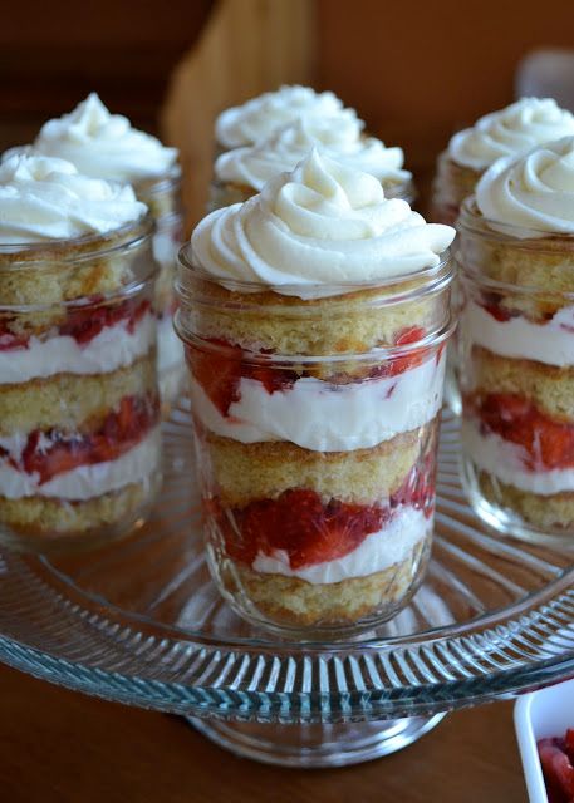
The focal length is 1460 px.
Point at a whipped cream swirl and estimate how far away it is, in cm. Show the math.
Location: (318, 235)
Edge pixels: (192, 237), (454, 230)
Span in pixels = √((454 − 192)² + (237 − 230)²) = 262 px
True span ≈ 7.3 cm
Distance from the camera = focal length × true span / span in pixels = 1460 × 7.3 / 262 = 40.7 cm
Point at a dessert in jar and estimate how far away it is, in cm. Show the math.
Location: (315, 395)
Edge pixels: (315, 151), (319, 632)
Span in pixels = √((319 − 315)² + (632 − 151)²) = 481 px
True span ≈ 13.7 cm
Distance from the camera = focal length × true span / span in pixels = 1460 × 13.7 / 481 = 41.6 cm
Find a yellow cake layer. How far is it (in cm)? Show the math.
Location: (312, 319)
Edge pixels: (181, 321), (447, 319)
Span in pixels = √((447 − 181)² + (321 − 319)²) = 266 px
True span ≈ 7.3 cm
Distance from the camera = focal length × true span / span in pixels = 1460 × 7.3 / 266 = 40.1 cm
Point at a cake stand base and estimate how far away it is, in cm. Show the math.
Location: (317, 739)
Edge pixels: (204, 734), (437, 724)
Span in pixels = √((437 − 204)² + (734 − 724)²) = 233 px
True span ≈ 7.2 cm
Distance from the camera = focal length × true span / span in pixels = 1460 × 7.2 / 233 = 45.1 cm
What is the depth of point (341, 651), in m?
0.425
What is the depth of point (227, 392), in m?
0.414
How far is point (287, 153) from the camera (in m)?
0.558
